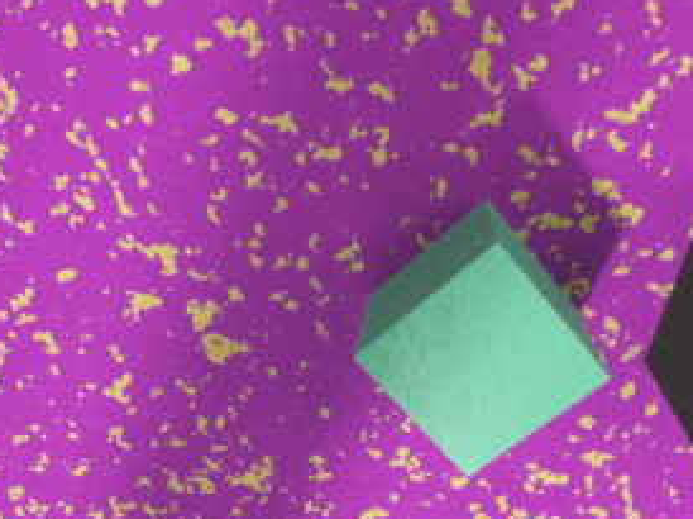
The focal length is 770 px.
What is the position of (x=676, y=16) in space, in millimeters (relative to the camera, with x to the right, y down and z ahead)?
(79, -56, 192)

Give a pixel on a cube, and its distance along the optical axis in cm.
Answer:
(479, 343), 17.5 cm

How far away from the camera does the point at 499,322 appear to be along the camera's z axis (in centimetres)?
17.3

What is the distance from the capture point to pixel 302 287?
22.1 cm

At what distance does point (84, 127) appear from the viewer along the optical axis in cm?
21.5

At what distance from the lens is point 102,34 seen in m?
0.208

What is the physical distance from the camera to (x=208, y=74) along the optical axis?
20.8 centimetres

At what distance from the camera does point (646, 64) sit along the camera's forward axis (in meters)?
0.195

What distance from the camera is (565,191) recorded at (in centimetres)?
20.6

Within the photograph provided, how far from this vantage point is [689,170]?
20.1 cm
